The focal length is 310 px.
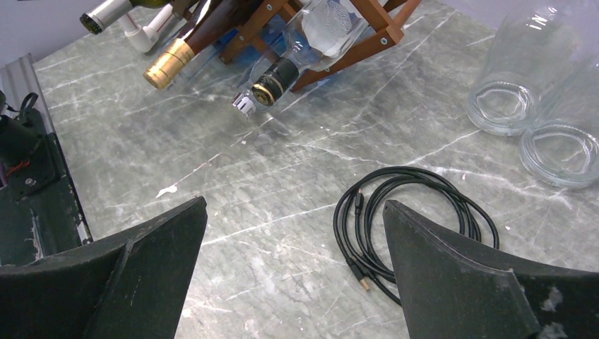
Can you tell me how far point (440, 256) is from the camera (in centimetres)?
8.6

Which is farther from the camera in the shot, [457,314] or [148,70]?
[148,70]

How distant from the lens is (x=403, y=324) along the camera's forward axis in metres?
0.326

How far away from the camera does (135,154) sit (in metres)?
0.497

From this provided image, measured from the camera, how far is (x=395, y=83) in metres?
0.488

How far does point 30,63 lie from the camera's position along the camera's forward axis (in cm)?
66.5

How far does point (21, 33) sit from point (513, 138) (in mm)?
948

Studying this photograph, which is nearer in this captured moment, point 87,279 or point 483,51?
point 87,279

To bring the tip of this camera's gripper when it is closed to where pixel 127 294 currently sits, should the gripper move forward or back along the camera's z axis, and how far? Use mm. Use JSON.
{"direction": "back", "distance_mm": 65}

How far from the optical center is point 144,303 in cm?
9.3

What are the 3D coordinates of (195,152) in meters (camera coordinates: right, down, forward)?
(-0.172, -0.025, 0.481)

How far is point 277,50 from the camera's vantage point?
0.422 m

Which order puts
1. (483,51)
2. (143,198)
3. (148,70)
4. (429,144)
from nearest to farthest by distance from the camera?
(148,70)
(429,144)
(143,198)
(483,51)

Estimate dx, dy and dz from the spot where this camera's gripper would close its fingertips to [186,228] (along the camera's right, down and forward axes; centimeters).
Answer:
(-4.3, 0.6, -2.5)

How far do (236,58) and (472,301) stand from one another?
22.91 inches

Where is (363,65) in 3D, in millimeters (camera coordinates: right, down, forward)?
(99, -174, 517)

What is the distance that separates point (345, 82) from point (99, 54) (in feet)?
1.748

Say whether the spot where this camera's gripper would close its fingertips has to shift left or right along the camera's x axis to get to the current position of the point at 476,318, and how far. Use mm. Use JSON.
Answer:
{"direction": "right", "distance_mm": 44}

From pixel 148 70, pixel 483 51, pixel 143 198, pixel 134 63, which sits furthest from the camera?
pixel 134 63

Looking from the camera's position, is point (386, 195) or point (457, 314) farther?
point (386, 195)

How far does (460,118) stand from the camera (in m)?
0.440

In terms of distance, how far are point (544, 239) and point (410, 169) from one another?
0.167 metres

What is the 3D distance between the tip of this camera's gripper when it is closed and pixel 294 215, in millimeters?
260

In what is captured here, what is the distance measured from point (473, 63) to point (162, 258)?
53.5cm

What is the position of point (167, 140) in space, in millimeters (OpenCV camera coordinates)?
(-227, -46, 502)

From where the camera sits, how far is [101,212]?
45.3 cm

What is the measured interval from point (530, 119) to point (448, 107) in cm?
10.4
